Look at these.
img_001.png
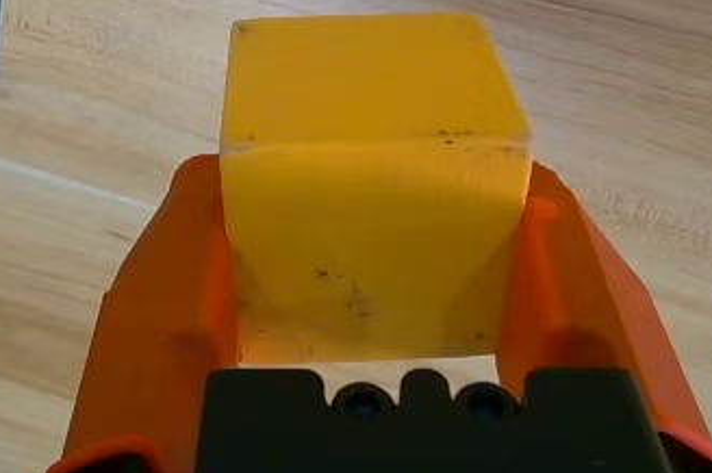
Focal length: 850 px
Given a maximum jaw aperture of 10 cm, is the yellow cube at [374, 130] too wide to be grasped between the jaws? nope
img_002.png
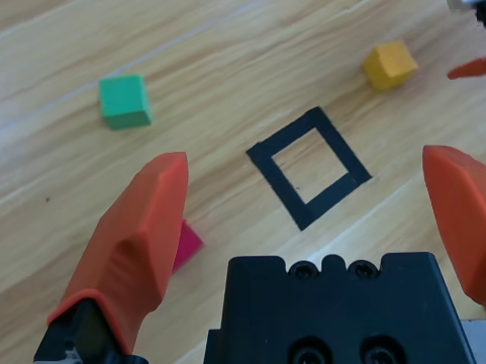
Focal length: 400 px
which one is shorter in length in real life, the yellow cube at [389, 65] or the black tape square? the yellow cube
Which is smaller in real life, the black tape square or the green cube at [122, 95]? the green cube
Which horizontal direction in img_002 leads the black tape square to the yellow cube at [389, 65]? right
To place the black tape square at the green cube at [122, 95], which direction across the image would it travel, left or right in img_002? left
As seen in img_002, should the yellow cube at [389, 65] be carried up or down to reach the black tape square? down
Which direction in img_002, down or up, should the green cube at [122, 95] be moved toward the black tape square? down
